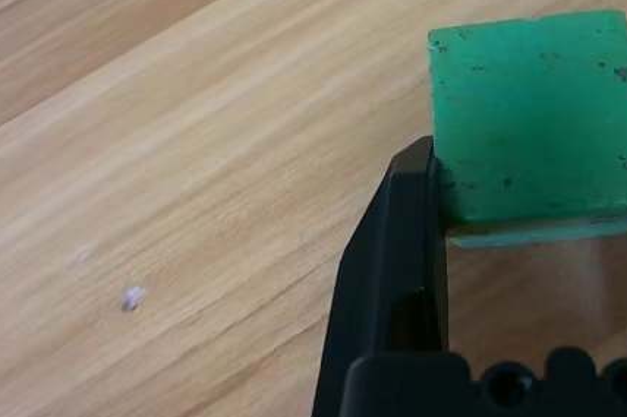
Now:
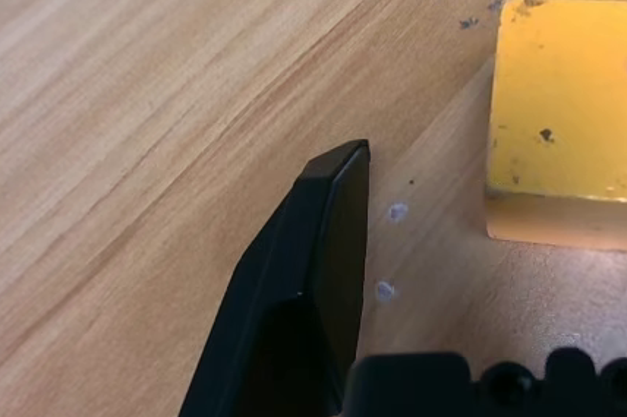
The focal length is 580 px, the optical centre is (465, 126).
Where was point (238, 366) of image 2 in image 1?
on the gripper
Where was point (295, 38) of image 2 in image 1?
hidden
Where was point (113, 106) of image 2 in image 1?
[266, 224]
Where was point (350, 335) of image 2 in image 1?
on the gripper
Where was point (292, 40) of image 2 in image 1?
hidden
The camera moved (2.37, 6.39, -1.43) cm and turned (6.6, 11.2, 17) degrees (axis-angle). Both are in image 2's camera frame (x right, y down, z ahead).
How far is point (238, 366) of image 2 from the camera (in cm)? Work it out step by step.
Same point in image 1: it moves with the camera, so can't triangulate
Depth by eye ~ 6.7 cm
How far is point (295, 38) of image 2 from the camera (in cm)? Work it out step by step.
Same point in image 1: hidden, so can't triangulate
Depth by eye ~ 15.2 cm
